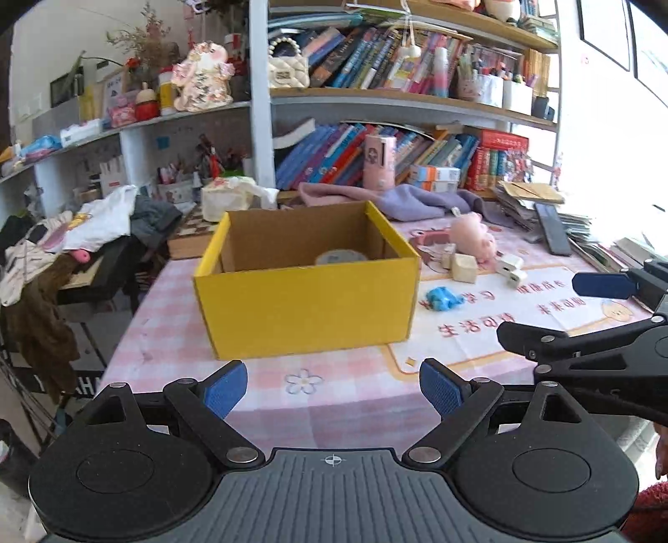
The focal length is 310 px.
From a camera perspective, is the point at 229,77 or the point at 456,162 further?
the point at 456,162

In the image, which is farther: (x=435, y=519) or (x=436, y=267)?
(x=436, y=267)

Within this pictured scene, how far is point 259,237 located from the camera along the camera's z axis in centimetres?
49.3

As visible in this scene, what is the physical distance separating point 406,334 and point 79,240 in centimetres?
72.2

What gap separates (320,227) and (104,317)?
962mm

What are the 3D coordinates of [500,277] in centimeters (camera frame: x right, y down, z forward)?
(30.8, -2.2, 52.0)

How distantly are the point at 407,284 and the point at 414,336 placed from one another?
92mm

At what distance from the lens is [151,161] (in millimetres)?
837

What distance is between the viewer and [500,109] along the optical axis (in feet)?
2.287

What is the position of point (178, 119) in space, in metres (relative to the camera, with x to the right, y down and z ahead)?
(-0.535, -0.578, 0.849)

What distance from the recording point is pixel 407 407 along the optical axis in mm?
320

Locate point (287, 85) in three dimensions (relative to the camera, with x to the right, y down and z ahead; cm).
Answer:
(-11.7, -49.3, 63.3)

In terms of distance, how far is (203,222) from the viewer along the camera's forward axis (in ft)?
2.057

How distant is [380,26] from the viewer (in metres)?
0.618

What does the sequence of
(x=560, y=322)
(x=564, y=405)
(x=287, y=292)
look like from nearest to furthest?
(x=564, y=405)
(x=287, y=292)
(x=560, y=322)

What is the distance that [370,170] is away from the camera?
78.0 centimetres

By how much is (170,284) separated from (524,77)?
1.142 metres

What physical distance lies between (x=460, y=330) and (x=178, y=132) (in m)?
1.033

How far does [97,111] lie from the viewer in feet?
2.327

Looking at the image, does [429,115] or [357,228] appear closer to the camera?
[357,228]

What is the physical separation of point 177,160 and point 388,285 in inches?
36.23

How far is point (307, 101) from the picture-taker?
2.428ft

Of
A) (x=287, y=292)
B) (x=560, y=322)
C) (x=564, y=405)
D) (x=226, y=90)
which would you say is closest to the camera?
(x=564, y=405)
